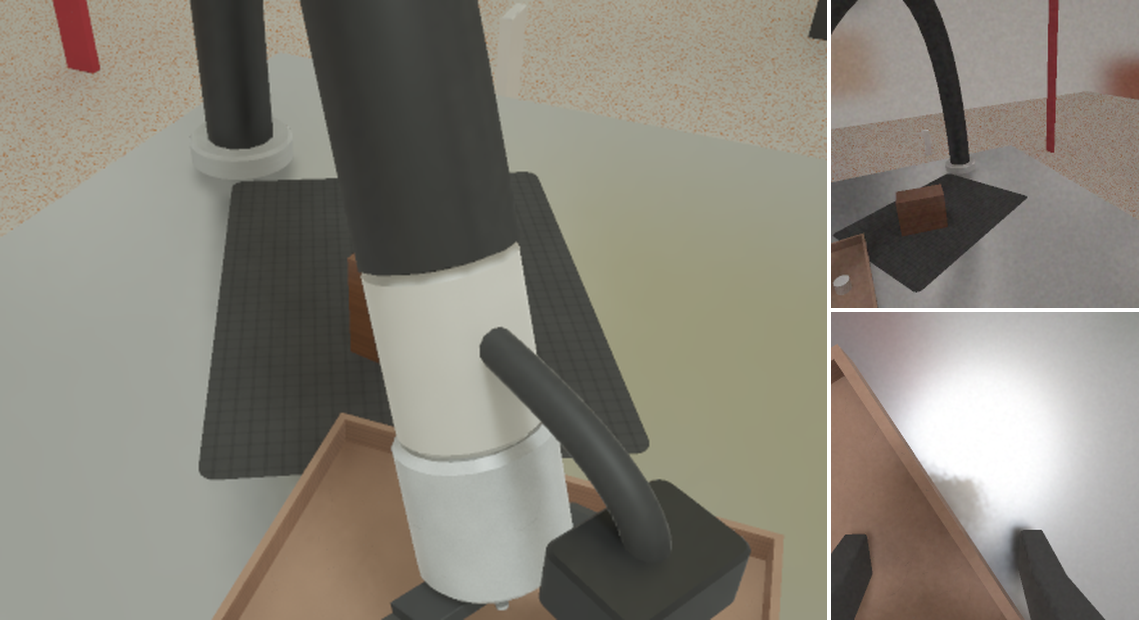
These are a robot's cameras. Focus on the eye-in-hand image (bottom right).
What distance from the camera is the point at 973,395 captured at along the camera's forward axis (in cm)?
14.9

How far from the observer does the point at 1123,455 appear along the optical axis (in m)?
0.154

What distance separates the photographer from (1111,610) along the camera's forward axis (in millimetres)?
151

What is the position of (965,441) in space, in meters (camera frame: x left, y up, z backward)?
(0.009, 0.011, -0.148)

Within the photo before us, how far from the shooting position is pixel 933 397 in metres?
0.147

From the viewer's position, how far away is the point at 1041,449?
151mm

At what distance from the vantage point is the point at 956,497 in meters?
0.147

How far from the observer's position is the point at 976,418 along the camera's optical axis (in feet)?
0.487

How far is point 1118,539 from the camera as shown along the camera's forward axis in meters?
0.152

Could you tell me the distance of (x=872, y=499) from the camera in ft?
0.459
